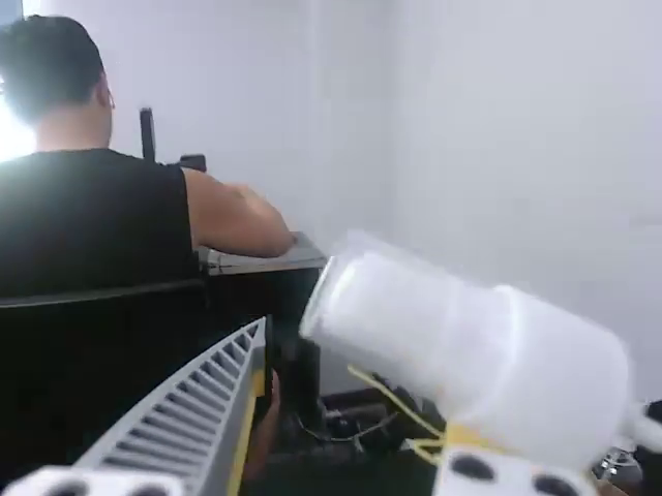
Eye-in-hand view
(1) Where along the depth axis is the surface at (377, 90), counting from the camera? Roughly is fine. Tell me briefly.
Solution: I'd estimate 1632 mm.
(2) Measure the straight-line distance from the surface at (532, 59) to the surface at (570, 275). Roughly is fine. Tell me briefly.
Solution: It's about 441 mm.
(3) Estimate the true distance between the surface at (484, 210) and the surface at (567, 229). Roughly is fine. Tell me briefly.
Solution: I'd say 255 mm.
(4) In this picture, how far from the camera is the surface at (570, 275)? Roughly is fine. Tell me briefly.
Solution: Its depth is about 925 mm.
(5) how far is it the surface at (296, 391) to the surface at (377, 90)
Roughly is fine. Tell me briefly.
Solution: About 1141 mm apart.
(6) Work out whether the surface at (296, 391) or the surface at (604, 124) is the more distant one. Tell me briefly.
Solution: I'd go with the surface at (296, 391).
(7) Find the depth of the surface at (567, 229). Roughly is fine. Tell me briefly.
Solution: Looks like 917 mm.
